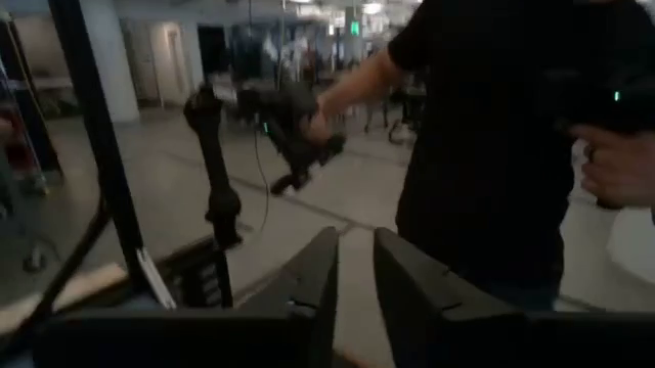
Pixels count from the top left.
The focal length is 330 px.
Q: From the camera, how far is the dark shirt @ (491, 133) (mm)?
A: around 507 mm
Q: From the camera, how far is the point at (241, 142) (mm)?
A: around 5132 mm
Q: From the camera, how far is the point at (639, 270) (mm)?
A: around 2098 mm
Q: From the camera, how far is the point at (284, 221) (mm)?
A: around 2843 mm
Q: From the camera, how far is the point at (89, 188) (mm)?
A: around 3490 mm
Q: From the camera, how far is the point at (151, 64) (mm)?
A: around 5695 mm
